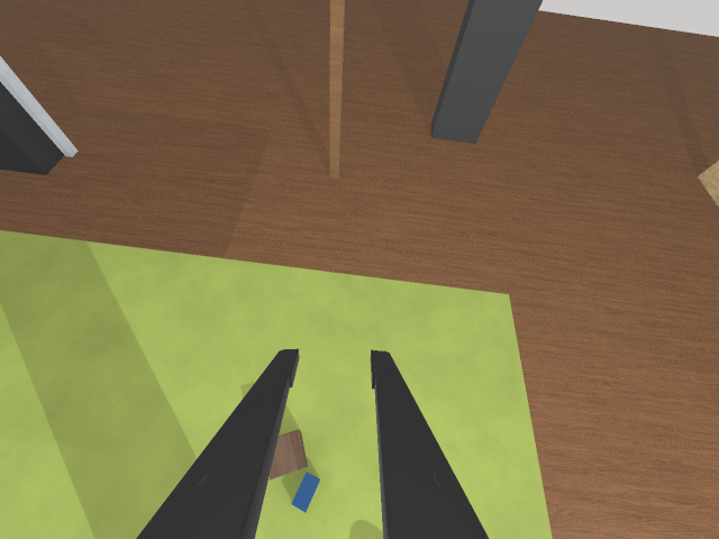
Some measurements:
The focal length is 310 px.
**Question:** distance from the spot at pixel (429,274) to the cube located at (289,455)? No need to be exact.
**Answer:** About 1.3 m

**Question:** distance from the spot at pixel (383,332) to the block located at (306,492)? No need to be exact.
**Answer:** About 0.2 m

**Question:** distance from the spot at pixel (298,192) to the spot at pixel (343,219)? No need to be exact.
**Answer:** About 0.3 m

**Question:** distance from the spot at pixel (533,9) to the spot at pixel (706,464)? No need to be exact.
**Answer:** About 2.1 m

